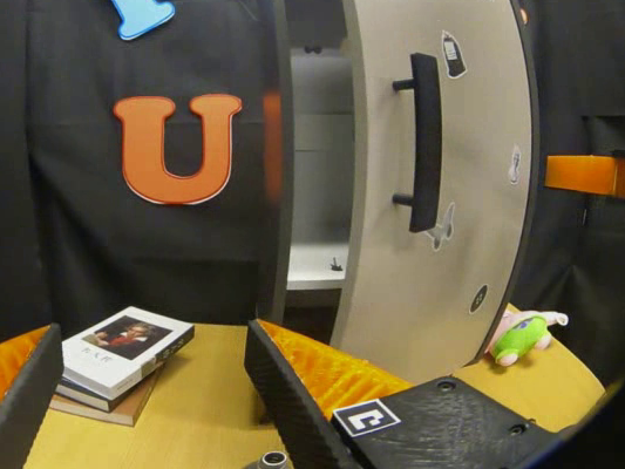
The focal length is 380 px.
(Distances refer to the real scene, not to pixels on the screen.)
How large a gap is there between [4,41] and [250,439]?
1068 mm

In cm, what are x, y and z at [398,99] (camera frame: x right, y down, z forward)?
(9.0, -13.5, 33.2)

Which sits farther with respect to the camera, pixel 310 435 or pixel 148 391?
pixel 148 391

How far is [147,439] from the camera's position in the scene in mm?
486

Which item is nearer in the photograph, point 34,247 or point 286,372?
point 286,372

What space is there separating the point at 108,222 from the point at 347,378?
824 mm

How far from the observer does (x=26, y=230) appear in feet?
2.295

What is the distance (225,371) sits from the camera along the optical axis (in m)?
0.722

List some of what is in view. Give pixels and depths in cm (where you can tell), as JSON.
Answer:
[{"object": "wooden table", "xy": [176, 444], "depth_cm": 49.4}, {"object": "green plush toy", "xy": [522, 333]}, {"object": "beige cabinet door", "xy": [421, 92]}, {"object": "dark bar handle", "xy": [425, 142]}, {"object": "pale shelf", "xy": [314, 267], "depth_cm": 49.9}]

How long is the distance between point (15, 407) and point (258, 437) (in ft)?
1.913

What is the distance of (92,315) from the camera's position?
85.2 centimetres

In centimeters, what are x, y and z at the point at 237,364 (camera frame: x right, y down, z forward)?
(-13.4, 31.6, 75.4)

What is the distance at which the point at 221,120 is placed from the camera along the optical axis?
0.761 meters

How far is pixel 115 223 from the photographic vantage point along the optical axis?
2.574 ft

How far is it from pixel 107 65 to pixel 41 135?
25.8 centimetres

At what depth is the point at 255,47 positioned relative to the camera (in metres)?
0.731

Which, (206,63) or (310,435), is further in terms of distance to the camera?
(206,63)

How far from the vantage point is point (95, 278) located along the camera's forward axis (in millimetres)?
817
